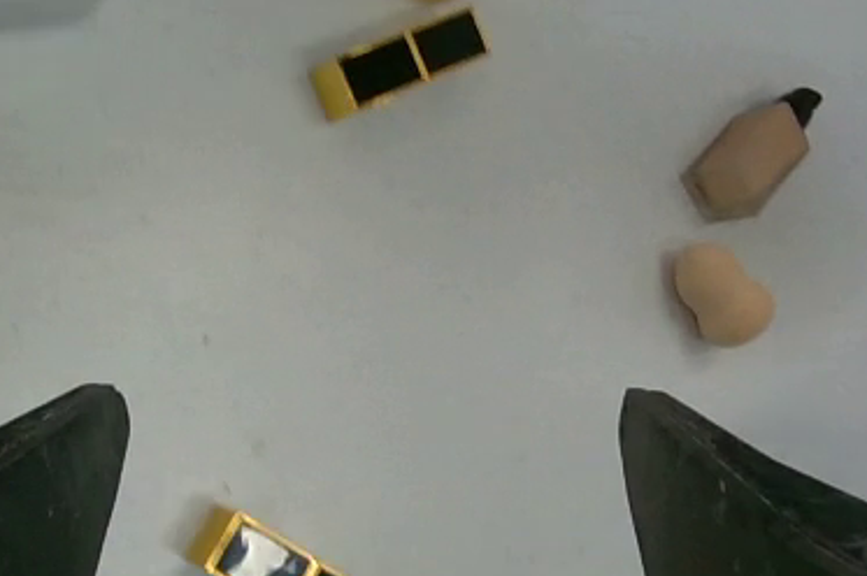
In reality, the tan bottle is 4.1 centimetres wide.
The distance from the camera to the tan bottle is 46.8 centimetres.
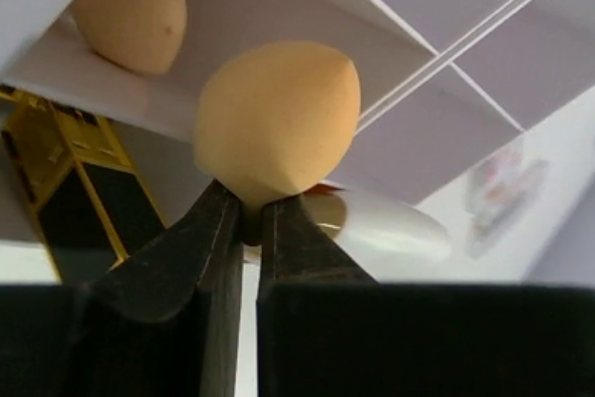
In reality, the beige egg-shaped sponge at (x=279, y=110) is 3.7 centimetres wide.
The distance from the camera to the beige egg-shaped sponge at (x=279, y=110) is 11.6 centimetres.
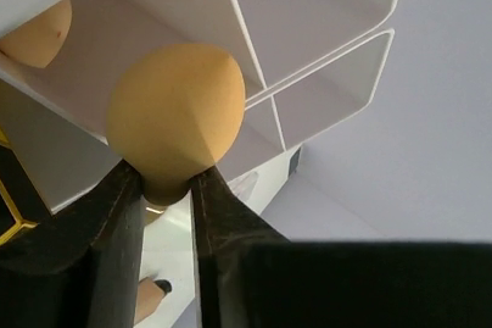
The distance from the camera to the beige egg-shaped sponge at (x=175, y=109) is 11.6 centimetres.
